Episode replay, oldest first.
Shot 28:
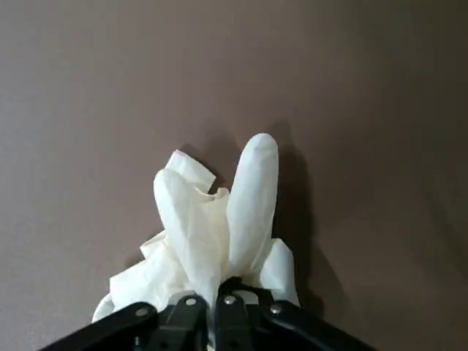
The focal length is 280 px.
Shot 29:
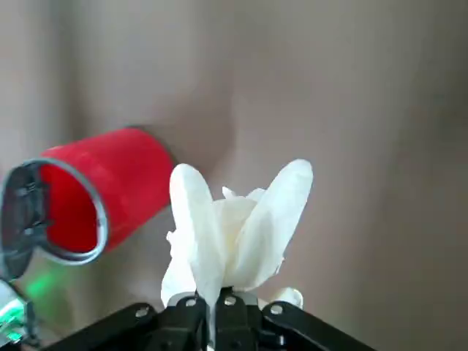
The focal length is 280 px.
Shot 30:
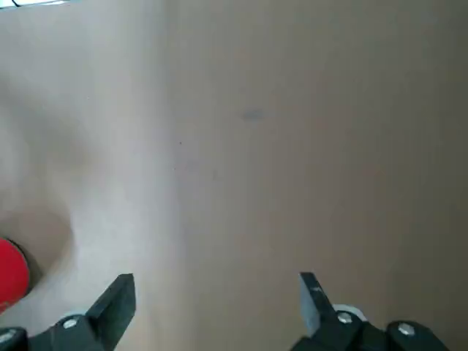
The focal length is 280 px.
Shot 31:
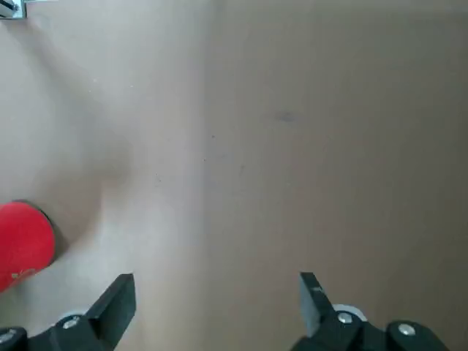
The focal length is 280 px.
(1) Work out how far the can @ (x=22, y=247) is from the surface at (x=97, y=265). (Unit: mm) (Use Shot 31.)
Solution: Close to 160 mm.
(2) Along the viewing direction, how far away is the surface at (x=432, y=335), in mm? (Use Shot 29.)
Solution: The camera is 524 mm from the surface at (x=432, y=335).
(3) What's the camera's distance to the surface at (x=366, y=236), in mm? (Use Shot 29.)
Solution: It's about 500 mm away.
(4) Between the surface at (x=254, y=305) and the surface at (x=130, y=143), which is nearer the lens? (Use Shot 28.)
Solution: The nearer one is the surface at (x=254, y=305).
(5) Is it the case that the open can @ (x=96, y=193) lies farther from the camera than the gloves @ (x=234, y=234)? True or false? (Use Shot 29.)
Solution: true
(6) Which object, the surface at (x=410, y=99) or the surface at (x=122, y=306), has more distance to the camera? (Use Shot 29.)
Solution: Farther: the surface at (x=122, y=306)
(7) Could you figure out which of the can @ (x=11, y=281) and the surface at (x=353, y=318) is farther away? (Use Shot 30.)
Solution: That would be the can @ (x=11, y=281).
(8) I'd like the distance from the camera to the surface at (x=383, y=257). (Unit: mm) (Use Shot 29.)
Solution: It's about 503 mm away.
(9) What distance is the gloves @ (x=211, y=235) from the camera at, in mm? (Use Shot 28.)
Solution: 130 mm from the camera.
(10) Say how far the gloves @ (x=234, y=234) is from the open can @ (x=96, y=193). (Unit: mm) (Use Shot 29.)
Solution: Looks like 291 mm.
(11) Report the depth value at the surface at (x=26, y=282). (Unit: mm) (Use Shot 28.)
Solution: Looks like 152 mm.
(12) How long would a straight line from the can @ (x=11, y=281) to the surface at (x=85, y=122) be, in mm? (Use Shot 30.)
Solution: It comes to 378 mm.
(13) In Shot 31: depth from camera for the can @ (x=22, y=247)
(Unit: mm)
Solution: The camera is 595 mm from the can @ (x=22, y=247).
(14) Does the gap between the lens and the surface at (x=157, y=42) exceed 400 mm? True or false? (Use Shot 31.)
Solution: true
